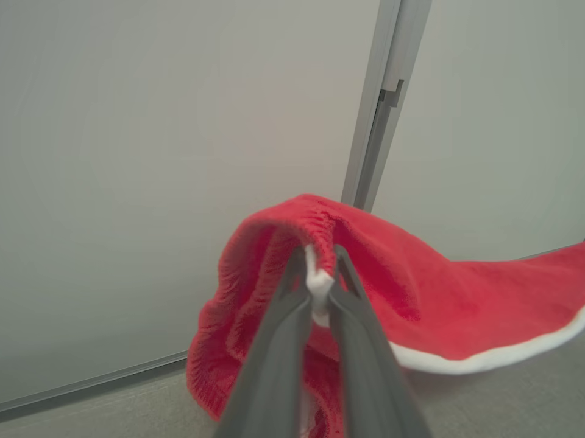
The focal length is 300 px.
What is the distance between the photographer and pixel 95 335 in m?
0.401

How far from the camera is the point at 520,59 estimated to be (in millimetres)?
422

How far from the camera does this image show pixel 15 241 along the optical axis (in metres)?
0.307

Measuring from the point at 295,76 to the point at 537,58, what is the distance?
0.397m

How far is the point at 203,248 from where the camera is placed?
399 mm

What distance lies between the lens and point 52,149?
28.0 centimetres

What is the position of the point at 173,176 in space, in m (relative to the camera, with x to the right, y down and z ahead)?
(-0.126, -0.045, 0.336)

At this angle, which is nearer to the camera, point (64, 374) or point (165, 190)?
point (165, 190)

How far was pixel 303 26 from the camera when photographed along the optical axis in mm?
307

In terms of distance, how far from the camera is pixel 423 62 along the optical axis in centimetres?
38.8

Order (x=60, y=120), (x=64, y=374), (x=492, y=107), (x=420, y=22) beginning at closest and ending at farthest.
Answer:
(x=60, y=120) → (x=420, y=22) → (x=64, y=374) → (x=492, y=107)

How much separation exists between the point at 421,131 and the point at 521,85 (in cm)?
18.3

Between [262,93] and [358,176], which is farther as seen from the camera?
[358,176]

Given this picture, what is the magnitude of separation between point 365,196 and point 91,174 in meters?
0.359

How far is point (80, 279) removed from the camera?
35.5cm

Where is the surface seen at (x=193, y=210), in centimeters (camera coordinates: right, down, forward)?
(-11.5, -1.0, 36.6)

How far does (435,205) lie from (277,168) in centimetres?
34.7

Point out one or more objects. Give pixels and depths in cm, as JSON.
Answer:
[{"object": "pale wall panel", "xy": [117, 152], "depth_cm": 30.2}]
